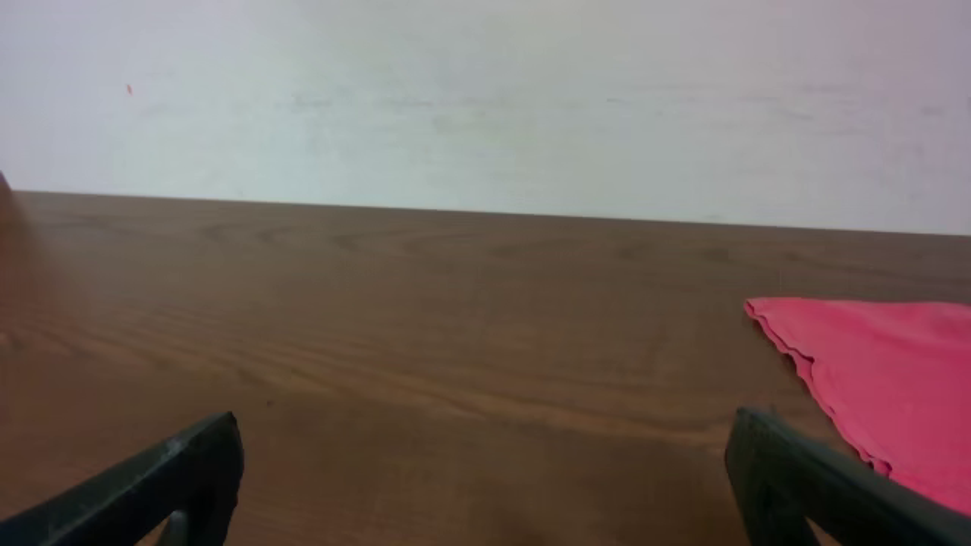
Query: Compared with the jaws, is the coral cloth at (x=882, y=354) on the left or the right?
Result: Right
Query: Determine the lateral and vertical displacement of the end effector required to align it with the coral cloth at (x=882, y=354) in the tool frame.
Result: Right by 29.9 cm; down by 13.8 cm
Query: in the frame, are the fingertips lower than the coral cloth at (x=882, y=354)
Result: Yes
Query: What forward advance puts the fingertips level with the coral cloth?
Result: Approximately 23.7 cm
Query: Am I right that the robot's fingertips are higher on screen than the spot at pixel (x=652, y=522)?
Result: Yes
